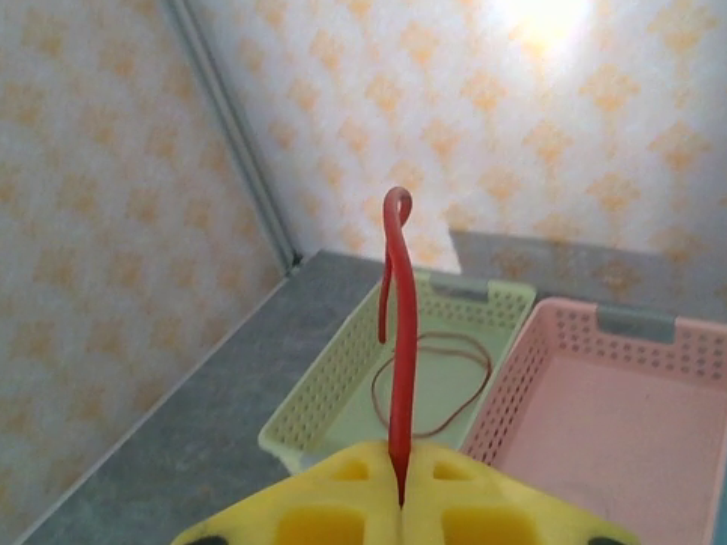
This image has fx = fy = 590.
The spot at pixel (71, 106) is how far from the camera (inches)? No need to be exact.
The camera is 30 in from the spot at pixel (71, 106).

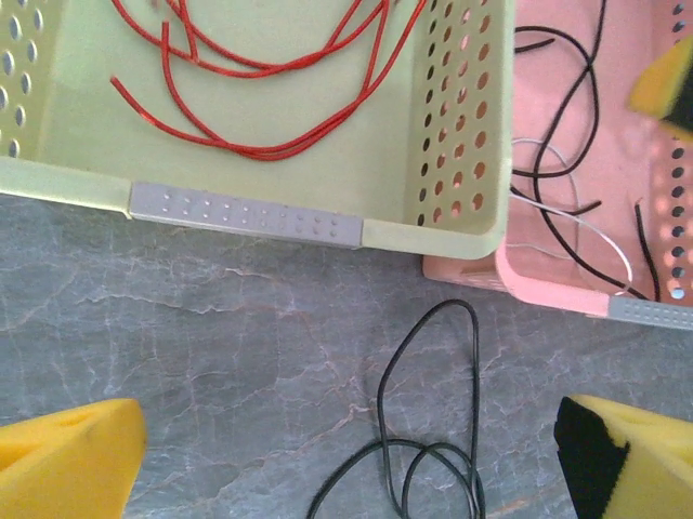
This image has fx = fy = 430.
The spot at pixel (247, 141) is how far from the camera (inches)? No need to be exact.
The camera is 9 in from the spot at pixel (247, 141).

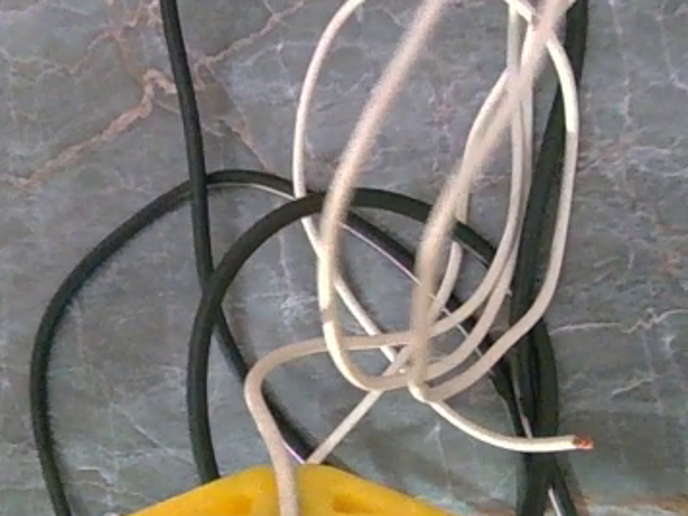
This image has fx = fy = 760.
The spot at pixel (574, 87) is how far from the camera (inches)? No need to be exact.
The camera is 5 in from the spot at pixel (574, 87).

